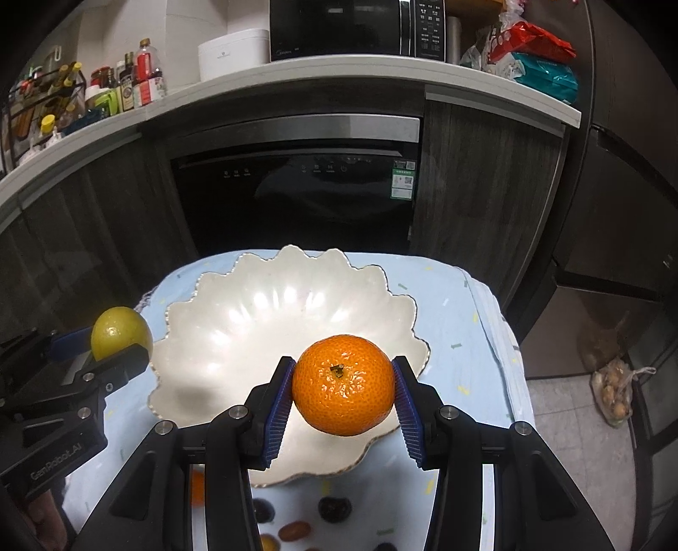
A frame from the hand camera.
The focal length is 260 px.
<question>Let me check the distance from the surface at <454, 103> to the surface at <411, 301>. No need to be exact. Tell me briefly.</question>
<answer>They're about 0.38 m apart.</answer>
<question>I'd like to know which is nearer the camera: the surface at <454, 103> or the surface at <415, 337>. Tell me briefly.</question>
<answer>The surface at <415, 337>, by the look of it.</answer>
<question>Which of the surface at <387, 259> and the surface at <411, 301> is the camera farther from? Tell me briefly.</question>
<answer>The surface at <387, 259> is the more distant one.</answer>
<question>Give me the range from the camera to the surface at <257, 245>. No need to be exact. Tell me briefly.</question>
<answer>0.64 m or so.</answer>
